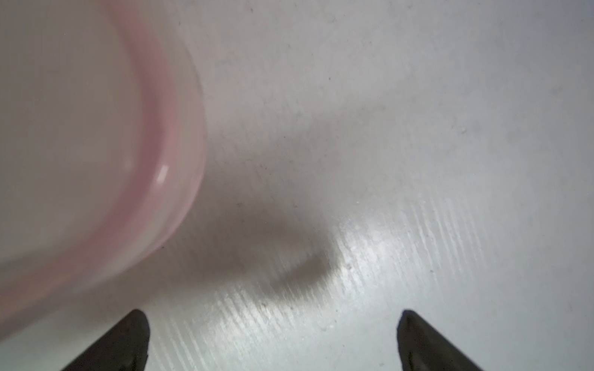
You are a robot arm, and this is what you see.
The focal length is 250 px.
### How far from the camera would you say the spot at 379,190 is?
13.2 centimeters

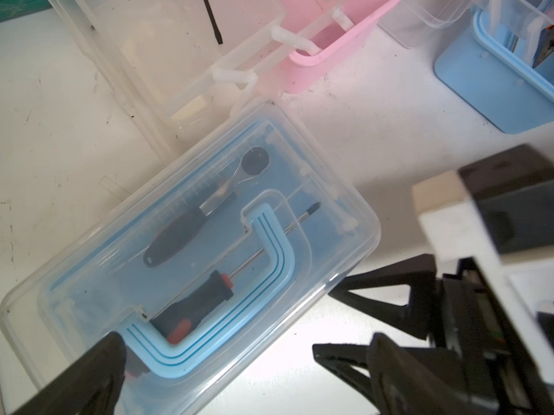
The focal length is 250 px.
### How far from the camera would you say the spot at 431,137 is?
35.1 centimeters

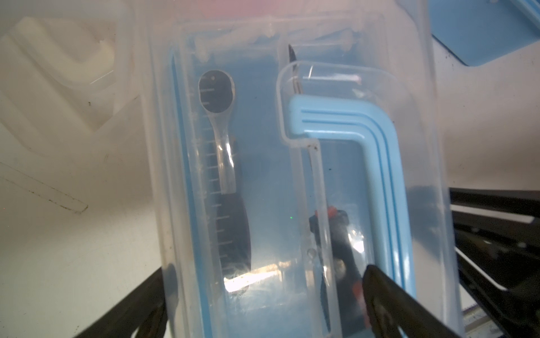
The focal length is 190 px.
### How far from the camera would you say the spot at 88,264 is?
18.9 centimeters

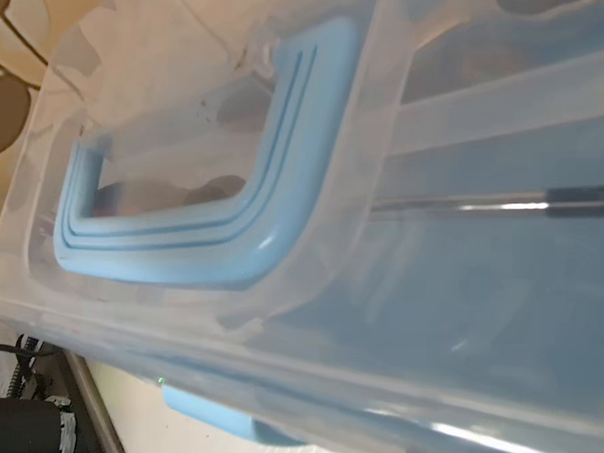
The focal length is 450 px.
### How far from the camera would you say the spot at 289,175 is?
10.7 centimeters

